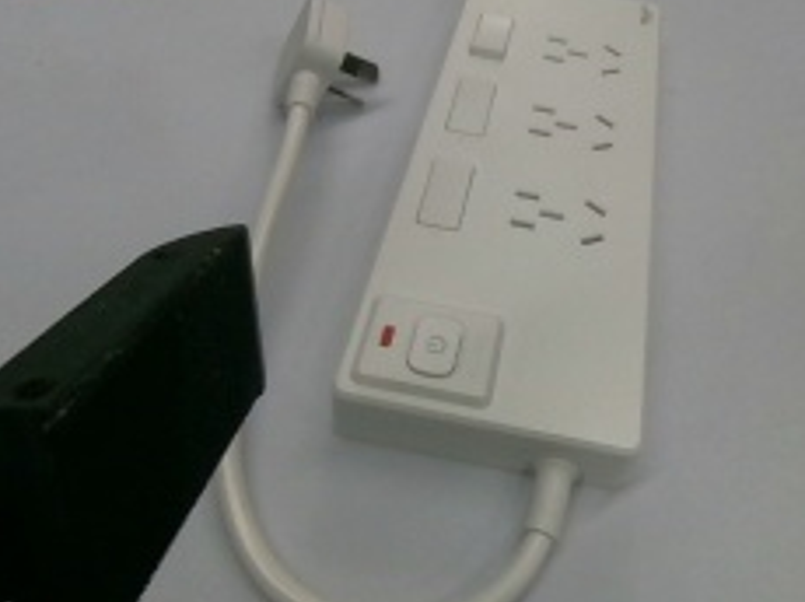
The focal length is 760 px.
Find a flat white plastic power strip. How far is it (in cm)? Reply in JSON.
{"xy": [523, 211], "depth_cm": 25.1}
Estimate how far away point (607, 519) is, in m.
0.215
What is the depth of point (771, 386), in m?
0.250
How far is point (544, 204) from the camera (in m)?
0.255
